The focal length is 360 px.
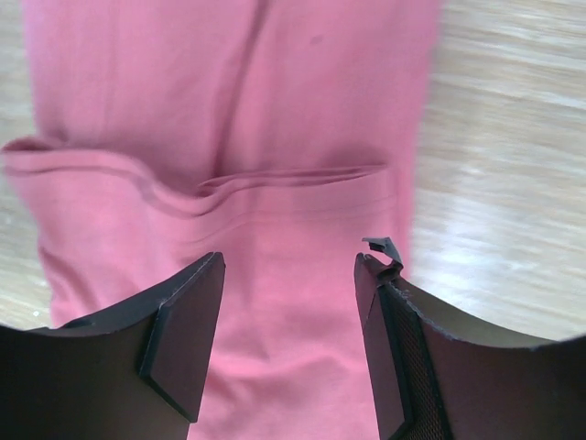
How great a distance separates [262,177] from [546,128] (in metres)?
0.153

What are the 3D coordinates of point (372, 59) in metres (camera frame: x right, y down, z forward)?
(0.042, -0.086, 0.191)

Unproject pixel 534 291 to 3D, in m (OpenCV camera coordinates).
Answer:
(0.136, 0.041, 0.201)

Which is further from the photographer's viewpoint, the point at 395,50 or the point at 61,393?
the point at 395,50

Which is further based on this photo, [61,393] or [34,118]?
[34,118]

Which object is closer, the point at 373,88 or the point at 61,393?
the point at 61,393

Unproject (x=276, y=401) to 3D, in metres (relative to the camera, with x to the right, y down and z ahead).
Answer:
(-0.011, 0.113, 0.221)

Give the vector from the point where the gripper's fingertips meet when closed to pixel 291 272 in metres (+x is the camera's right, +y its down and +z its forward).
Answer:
(0.001, 0.013, 0.063)

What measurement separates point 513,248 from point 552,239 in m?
0.020

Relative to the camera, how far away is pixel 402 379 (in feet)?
0.289

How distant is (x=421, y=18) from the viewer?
0.599 ft

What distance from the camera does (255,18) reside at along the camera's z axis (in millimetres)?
197

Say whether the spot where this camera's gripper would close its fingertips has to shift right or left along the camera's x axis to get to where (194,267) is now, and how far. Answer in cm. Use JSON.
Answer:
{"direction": "left", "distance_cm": 3.2}

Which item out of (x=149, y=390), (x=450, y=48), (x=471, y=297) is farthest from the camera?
(x=471, y=297)

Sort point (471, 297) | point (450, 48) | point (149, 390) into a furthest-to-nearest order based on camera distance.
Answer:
point (471, 297) > point (450, 48) > point (149, 390)

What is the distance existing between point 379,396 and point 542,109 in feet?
0.552

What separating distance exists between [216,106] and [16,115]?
13.8 cm

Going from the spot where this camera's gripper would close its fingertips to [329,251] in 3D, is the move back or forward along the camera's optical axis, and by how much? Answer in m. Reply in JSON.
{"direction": "forward", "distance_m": 0.060}

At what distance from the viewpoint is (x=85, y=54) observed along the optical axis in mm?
213

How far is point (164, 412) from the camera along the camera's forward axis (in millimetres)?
85

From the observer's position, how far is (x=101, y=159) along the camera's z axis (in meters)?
0.193

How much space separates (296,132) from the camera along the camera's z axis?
205 mm

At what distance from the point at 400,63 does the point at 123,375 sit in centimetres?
18.8

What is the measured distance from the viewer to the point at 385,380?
0.341 ft

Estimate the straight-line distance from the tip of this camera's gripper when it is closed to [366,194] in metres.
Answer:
0.074

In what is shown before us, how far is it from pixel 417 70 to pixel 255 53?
0.089 metres

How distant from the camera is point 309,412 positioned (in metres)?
0.220
